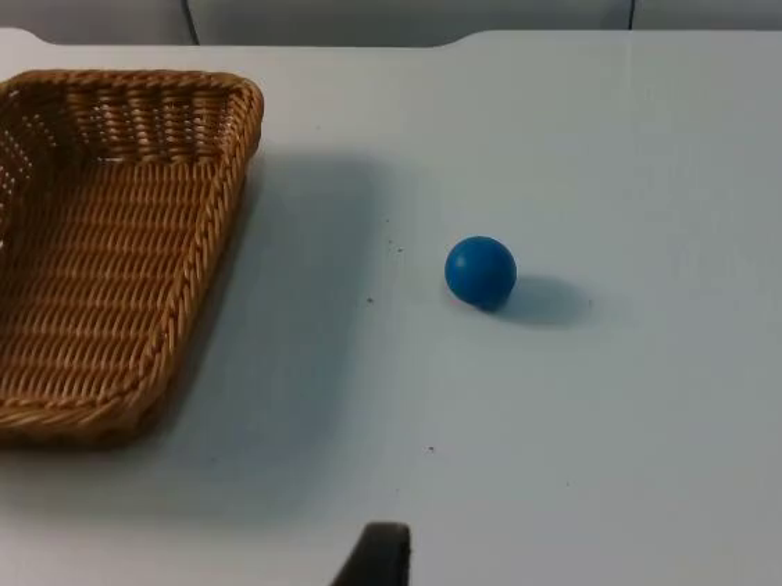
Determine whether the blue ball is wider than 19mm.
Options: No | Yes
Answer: Yes
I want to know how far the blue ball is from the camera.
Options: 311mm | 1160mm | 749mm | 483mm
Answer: 483mm
